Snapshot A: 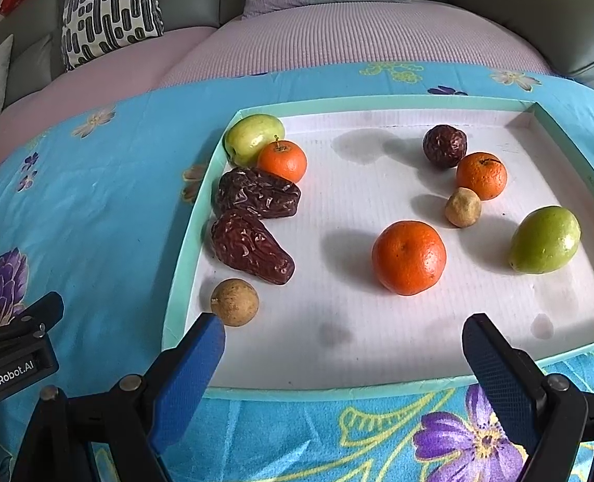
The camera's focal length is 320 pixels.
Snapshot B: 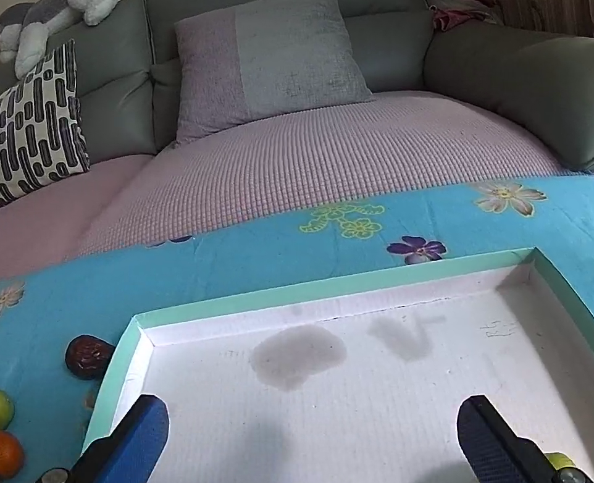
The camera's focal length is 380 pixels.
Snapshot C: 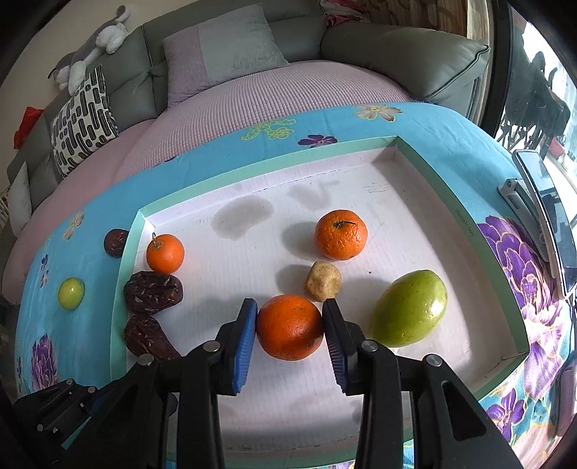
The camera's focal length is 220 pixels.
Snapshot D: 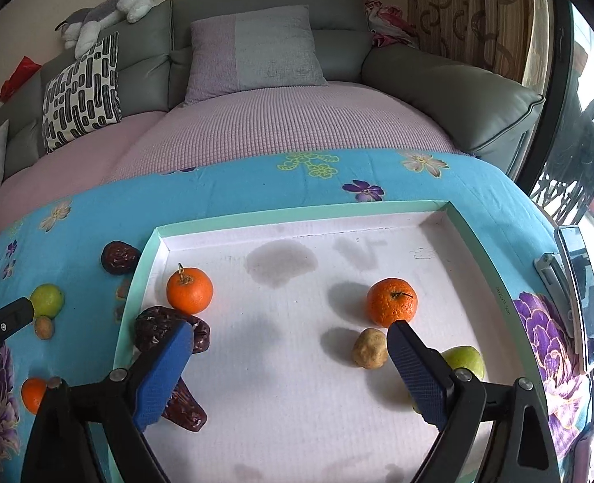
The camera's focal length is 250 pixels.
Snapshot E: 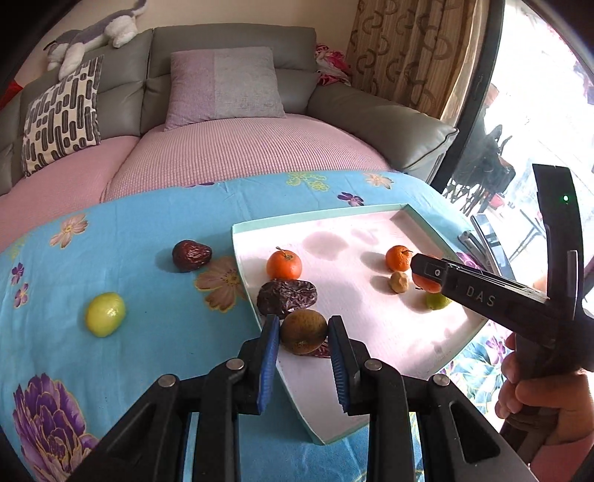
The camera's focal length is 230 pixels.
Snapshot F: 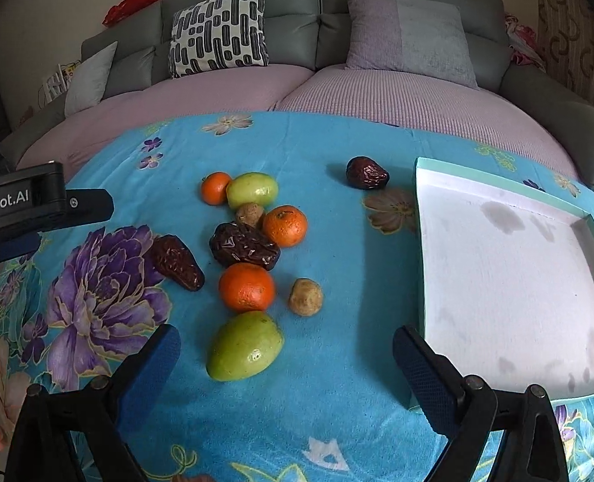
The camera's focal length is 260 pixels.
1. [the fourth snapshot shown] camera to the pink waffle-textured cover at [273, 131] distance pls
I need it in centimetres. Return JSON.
{"value_cm": 40.4}
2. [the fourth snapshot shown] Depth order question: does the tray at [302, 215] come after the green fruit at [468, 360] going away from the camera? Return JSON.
{"value": true}
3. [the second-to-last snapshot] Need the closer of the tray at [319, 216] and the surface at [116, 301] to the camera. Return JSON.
{"value": "surface at [116, 301]"}
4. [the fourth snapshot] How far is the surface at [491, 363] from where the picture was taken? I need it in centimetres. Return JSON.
{"value_cm": 13.6}
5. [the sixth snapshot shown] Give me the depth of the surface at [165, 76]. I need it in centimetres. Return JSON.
{"value_cm": 92.3}
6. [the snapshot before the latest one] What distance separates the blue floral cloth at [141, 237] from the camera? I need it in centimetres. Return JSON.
{"value_cm": 24.5}
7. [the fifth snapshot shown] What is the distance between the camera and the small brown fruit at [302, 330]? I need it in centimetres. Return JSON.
{"value_cm": 11.5}
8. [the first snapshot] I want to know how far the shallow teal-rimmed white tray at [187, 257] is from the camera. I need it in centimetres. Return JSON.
{"value_cm": 17.9}
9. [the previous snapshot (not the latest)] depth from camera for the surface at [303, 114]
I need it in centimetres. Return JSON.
{"value_cm": 85.4}
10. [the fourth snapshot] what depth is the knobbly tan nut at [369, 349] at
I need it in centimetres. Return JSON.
{"value_cm": 13.8}
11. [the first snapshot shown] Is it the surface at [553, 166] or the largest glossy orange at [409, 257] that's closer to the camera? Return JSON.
{"value": "largest glossy orange at [409, 257]"}
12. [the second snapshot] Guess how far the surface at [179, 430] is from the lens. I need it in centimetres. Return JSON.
{"value_cm": 19.5}
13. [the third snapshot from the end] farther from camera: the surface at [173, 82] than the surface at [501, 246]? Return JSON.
{"value": true}
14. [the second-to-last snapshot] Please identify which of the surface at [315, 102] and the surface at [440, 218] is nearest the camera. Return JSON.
{"value": "surface at [440, 218]"}
